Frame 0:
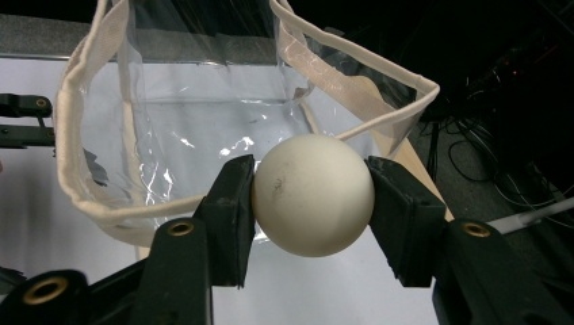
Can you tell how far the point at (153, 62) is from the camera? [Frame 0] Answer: It's about 40.0 centimeters away.
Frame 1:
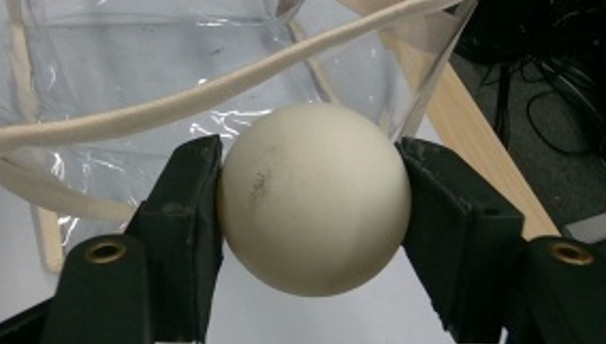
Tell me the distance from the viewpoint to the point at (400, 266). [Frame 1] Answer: Its depth is about 35.7 centimeters.
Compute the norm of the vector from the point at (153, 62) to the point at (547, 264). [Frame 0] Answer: Close to 165.1 centimeters.
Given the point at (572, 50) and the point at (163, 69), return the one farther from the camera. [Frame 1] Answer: That would be the point at (572, 50).
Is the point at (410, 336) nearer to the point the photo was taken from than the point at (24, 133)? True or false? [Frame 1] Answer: false
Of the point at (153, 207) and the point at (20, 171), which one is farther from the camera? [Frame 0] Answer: The point at (20, 171) is deeper.
